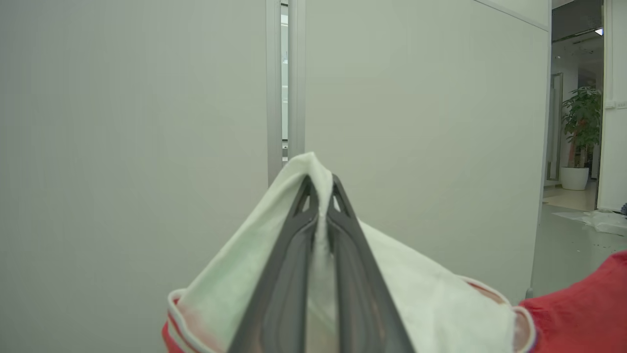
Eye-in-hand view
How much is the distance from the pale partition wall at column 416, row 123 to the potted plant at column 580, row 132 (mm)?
4530 mm.

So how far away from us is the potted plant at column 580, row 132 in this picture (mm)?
3313 mm.

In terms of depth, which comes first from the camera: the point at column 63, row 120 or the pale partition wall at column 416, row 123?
The point at column 63, row 120.

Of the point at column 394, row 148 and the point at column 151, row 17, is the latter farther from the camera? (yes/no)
No.

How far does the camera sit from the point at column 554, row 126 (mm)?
3532 mm.

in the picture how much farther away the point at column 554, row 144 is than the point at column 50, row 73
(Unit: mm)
3211 mm.

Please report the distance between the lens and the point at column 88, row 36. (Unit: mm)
377 mm.

